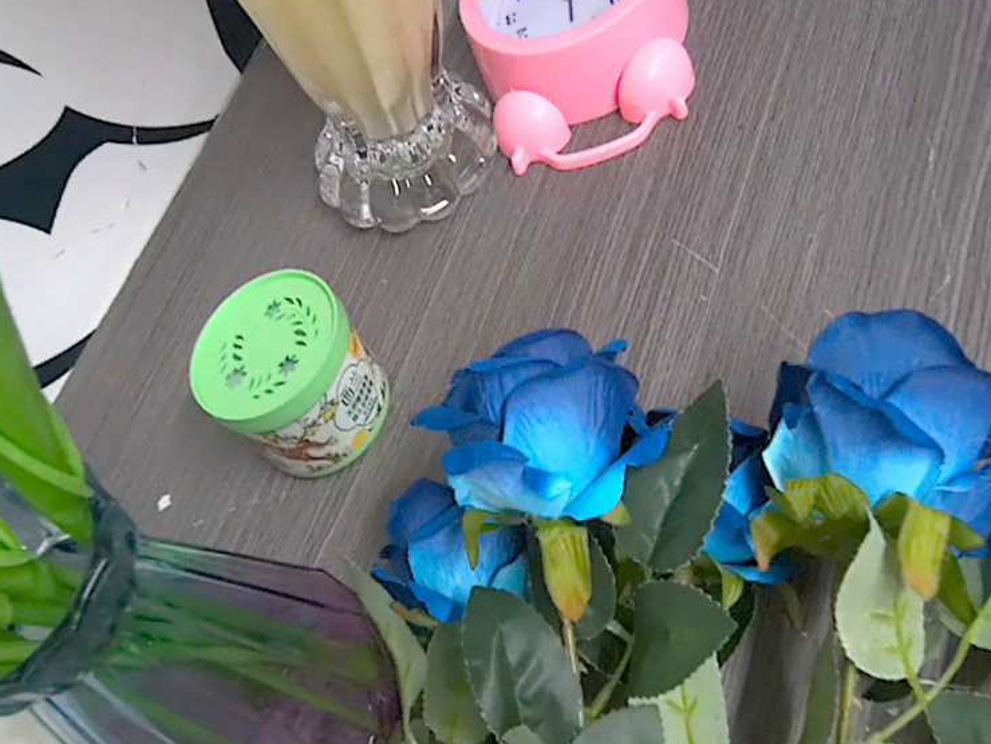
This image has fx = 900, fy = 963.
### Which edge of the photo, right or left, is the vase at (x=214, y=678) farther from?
Right

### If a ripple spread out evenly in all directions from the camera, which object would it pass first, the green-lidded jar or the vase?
The vase

